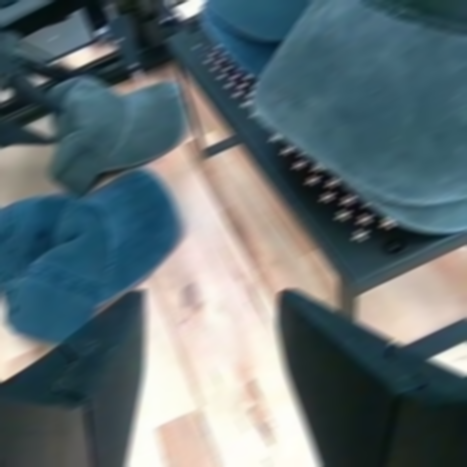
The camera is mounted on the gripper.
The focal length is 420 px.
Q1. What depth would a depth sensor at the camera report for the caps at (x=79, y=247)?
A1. 42.2 centimeters.

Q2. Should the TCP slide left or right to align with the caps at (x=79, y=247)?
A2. Left.

